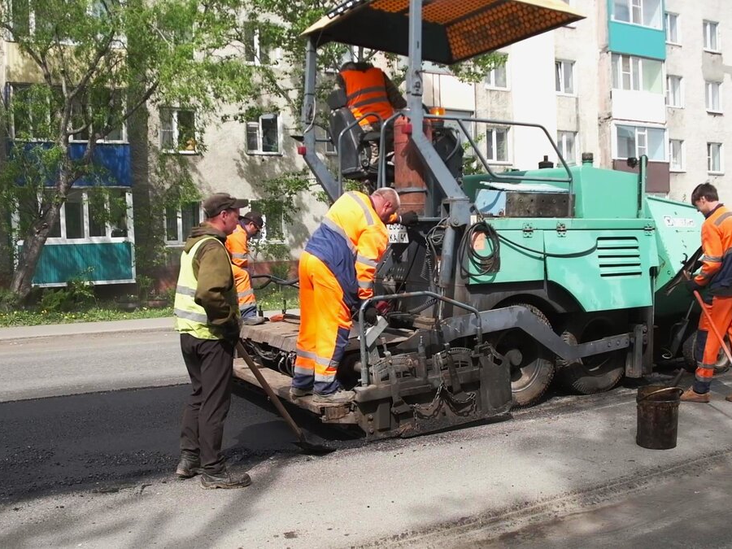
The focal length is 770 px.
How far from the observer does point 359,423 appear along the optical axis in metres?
5.37

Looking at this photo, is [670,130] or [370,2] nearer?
[370,2]

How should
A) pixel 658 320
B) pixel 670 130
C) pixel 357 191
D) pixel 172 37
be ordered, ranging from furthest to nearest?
pixel 670 130
pixel 172 37
pixel 658 320
pixel 357 191

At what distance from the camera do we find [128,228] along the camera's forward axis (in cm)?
2262

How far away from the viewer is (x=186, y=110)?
1979 centimetres

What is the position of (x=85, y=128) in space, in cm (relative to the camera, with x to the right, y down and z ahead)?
(-707, -370, 1958)

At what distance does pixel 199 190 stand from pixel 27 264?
603cm

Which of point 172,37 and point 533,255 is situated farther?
point 172,37

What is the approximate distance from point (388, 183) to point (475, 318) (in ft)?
4.77

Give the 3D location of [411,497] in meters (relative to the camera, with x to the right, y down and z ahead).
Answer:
(0.26, 1.30, 4.52)

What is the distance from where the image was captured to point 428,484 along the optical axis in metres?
4.74

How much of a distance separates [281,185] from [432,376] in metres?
17.1

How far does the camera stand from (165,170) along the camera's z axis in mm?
23560

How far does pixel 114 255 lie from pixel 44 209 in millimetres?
2800

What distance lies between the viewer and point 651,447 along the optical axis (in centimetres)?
547

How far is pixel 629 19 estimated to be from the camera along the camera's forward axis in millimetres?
31758

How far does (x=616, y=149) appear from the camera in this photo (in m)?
31.2

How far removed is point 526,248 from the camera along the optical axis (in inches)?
248

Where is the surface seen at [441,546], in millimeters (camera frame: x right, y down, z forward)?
(380, 1372, 3913)

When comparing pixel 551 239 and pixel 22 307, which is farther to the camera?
pixel 22 307

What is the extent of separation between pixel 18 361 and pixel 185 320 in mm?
7167

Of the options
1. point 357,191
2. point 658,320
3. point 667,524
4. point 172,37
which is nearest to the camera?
point 667,524

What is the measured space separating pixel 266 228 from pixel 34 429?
1705cm
